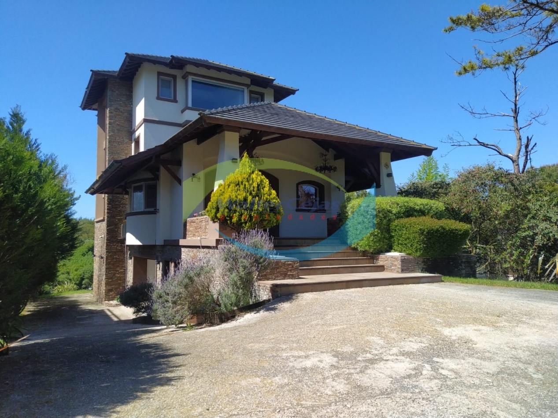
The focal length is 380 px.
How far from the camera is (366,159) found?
42.3 ft

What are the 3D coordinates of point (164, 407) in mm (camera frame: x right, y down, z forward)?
(-976, 1684, 3240)

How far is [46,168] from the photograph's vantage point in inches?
421

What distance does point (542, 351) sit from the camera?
451cm

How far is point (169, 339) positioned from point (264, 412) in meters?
3.11

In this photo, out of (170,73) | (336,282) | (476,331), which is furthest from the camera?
(170,73)

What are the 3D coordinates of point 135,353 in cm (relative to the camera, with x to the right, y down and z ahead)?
(-187, 190, 499)

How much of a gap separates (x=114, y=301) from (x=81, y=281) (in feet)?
45.1

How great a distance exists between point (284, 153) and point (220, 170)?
4.29m

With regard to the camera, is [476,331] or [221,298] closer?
[476,331]

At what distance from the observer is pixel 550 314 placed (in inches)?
243

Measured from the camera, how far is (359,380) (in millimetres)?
3664

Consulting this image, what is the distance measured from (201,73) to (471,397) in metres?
15.2

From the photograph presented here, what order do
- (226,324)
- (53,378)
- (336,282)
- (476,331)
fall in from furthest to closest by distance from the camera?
(336,282)
(226,324)
(476,331)
(53,378)

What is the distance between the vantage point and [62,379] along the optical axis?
401cm

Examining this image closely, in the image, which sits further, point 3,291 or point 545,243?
point 545,243

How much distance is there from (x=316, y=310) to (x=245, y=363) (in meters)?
2.41

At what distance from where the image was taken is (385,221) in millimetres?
10602

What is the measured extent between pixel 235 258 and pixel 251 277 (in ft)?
1.65

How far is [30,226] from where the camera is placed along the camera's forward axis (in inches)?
194

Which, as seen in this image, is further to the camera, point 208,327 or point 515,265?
point 515,265

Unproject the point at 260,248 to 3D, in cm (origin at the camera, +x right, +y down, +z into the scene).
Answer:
(-37, 78, 759)

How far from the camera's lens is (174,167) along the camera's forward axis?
1249cm
